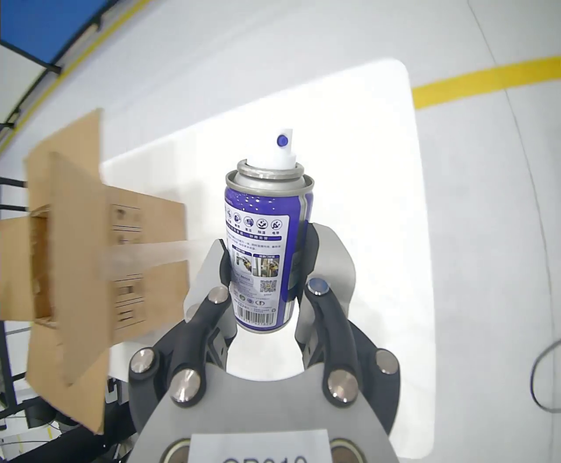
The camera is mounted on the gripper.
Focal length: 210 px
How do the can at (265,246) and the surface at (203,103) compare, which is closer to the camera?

The can at (265,246)

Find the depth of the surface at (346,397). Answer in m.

0.053 meters

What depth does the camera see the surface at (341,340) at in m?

0.066 meters

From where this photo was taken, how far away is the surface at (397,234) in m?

0.299 meters

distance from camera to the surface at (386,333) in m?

0.299 meters

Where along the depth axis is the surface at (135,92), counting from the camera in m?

1.517 meters

